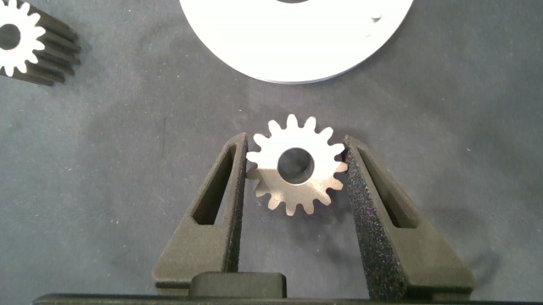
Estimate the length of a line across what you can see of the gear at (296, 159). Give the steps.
Physical span ≈ 3.8 cm
Edges: (296, 120), (296, 204)
Apparent span = 204 − 120 = 84 px
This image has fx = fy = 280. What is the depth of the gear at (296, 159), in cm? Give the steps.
Depth = focal length × physical span / apparent span = 280 × 3.8 / 84 = 12.7 cm
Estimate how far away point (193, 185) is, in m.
0.165
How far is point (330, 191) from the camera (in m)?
0.159
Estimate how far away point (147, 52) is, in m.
0.165
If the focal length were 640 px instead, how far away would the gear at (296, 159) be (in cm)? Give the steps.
Depth = focal length × physical span / apparent span = 640 × 3.8 / 84 = 29.0 cm
